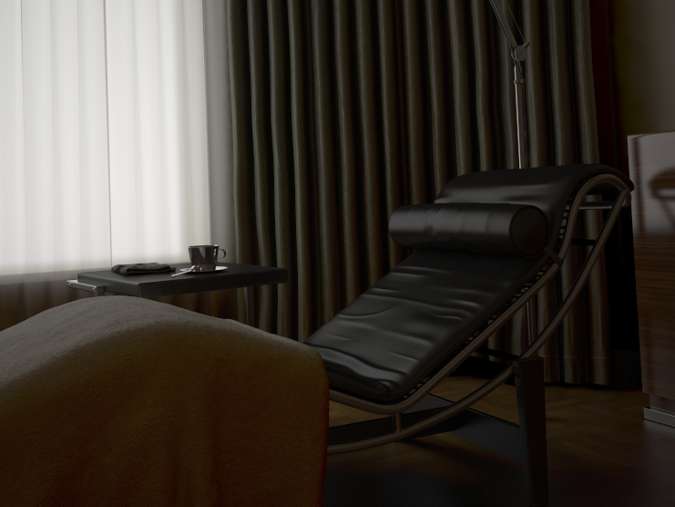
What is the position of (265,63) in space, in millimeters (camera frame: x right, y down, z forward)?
(-309, -815, 3390)

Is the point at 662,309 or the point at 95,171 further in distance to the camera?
the point at 95,171

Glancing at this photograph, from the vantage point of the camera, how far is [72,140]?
323 cm

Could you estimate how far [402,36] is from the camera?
326 centimetres

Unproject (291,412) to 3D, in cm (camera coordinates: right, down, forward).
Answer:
(-9, 31, 166)

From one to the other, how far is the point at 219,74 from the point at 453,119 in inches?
41.2

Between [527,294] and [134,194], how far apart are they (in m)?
1.91

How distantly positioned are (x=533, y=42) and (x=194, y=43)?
1.45m

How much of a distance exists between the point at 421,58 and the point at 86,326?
2.04 meters

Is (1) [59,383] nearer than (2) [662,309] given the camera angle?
Yes

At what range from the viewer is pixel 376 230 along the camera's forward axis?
3288mm

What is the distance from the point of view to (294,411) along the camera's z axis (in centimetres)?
166

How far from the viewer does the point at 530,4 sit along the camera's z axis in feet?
9.92

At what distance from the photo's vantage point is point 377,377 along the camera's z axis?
6.27 ft

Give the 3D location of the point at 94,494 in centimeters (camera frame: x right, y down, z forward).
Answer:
(-44, 43, 149)

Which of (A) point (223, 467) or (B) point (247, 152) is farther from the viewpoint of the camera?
(B) point (247, 152)

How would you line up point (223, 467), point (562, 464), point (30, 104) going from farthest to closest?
1. point (30, 104)
2. point (562, 464)
3. point (223, 467)

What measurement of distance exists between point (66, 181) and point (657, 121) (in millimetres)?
2310

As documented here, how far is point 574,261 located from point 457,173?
0.56 metres

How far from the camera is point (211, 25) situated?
3448 mm

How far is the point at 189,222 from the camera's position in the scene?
11.3 feet

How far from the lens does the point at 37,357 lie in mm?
1521

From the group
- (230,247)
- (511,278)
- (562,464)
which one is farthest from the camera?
(230,247)
